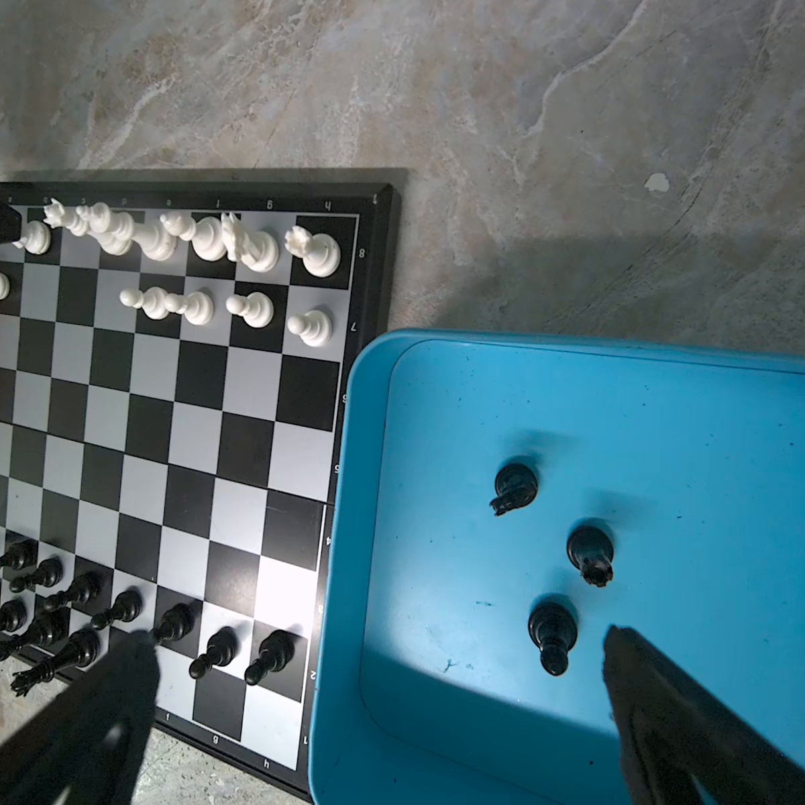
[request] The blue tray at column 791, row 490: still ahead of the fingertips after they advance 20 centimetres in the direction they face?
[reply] nope
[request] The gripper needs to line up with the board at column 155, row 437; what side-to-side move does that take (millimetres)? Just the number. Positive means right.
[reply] -120
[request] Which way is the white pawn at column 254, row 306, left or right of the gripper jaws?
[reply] left
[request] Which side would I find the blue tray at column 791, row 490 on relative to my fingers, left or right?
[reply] right
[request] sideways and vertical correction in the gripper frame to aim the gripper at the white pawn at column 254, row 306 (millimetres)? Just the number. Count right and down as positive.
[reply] (-56, -26)
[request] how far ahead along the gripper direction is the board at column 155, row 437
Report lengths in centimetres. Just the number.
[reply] 15.4
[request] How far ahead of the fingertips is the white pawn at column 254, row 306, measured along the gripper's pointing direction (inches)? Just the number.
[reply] 5.9
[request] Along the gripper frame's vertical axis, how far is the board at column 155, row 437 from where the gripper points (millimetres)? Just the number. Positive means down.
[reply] 44
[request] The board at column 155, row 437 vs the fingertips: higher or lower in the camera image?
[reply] higher
